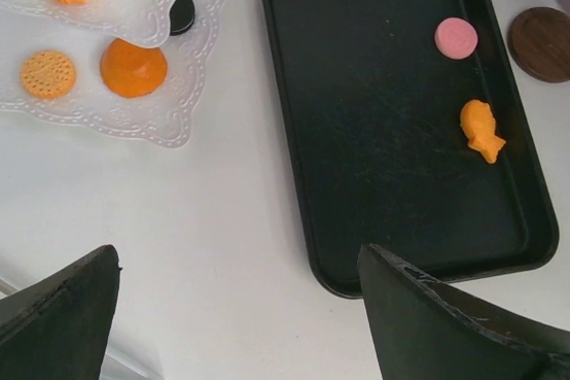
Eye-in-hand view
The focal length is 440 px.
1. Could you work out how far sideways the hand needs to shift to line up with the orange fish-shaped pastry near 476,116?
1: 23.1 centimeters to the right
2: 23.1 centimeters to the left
1
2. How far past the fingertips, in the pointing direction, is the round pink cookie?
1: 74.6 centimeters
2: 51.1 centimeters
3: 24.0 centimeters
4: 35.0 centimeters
4
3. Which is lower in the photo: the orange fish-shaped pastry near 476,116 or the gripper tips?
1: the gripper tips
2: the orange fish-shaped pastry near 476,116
1
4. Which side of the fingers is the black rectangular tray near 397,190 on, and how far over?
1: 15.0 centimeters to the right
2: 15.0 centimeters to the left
1
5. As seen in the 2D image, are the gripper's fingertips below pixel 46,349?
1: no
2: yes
1
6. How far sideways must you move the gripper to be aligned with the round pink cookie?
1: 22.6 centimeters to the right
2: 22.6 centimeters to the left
1
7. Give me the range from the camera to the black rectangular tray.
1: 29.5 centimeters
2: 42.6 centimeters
2
